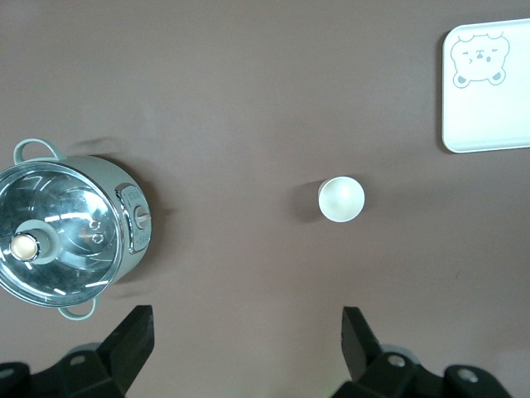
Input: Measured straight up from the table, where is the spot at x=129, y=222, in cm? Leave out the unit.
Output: 11.4
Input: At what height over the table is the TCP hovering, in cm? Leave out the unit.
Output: 46.8
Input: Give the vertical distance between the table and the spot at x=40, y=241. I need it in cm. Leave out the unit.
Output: 17.8
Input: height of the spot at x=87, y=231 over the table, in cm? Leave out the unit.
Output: 12.9
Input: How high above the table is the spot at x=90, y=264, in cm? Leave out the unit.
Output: 13.1
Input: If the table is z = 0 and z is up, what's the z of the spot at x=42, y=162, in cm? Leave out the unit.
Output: 13.7
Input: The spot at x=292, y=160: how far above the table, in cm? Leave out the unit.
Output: 0.0
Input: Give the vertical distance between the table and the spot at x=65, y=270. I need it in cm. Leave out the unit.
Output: 13.4
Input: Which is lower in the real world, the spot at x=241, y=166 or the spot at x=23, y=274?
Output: spot at x=241, y=166
